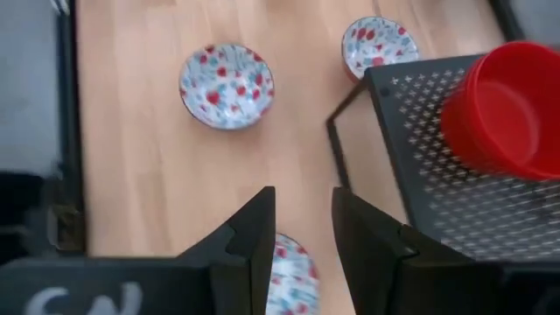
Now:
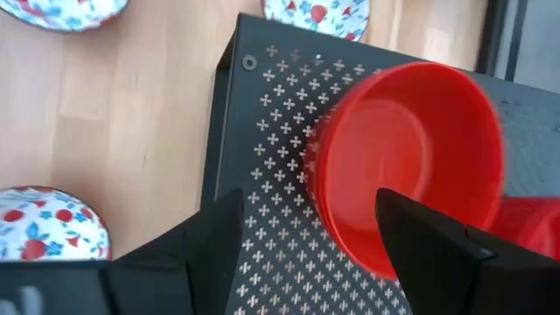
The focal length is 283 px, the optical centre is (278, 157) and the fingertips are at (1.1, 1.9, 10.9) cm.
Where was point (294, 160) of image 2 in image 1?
[436, 141]
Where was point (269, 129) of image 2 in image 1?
[412, 126]
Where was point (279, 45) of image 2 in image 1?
[396, 76]
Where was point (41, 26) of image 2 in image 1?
[229, 129]
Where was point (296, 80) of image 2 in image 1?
[415, 93]
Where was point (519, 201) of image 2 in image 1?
out of view
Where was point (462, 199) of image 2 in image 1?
out of view
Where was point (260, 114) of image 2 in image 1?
[403, 119]
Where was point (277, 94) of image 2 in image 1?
[408, 104]
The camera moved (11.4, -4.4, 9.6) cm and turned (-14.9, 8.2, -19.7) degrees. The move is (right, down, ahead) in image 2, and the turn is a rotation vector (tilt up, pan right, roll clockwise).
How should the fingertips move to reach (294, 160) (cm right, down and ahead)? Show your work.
Match in image 1: (436, 141)
Lens distortion: small
With the camera's turn undone = (436, 141) rotated by (14.9, -8.2, 19.7) degrees = (399, 116)
Parallax in x = 399 - 294 = 105 px
Pixels from centre = 399 - 278 = 121 px
Depth = (focal length * move right - pixels from centre * move ahead) / parallax = (283 * 11.4 - 121 * 9.6) / 105 = (3226.2 - 1161.6) / 105 = 2064.6 / 105 = 19.7 cm
Right of the camera = (x - centre x) * depth / focal length = (294 - 278) * 19.7 / 283 = 1.1 cm
Down from the camera = (y - centre y) * depth / focal length = (160 - 157) * 19.7 / 283 = 0.2 cm
Offset = (right, down, depth) - fingertips = (1.1, 0.2, 19.7) - (1.1, 1.9, 10.9) = (0.0, -1.7, 8.8) cm
Would closing now pinch that exact spot? no
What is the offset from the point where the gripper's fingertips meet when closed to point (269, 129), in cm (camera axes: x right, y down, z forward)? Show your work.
Match in image 1: (412, 126)
Lens distortion: small
With the camera's turn undone = (412, 126) rotated by (14.9, -8.2, 19.7) degrees = (385, 94)
Parallax in x = 385 - 269 = 116 px
Pixels from centre = 385 - 278 = 107 px
Depth = (focal length * move right - pixels from centre * move ahead) / parallax = (283 * 11.4 - 107 * 9.6) / 116 = (3226.2 - 1027.2) / 116 = 2199 / 116 = 19.0 cm
Right of the camera = (x - centre x) * depth / focal length = (269 - 278) * 19.0 / 283 = -0.6 cm
Down from the camera = (y - centre y) * depth / focal length = (129 - 157) * 19.0 / 283 = -1.9 cm
Offset = (right, down, depth) - fingertips = (-0.6, -1.9, 19.0) - (1.1, 1.9, 10.9) = (-1.7, -3.8, 8.1) cm
Would closing now pinch that exact spot? no
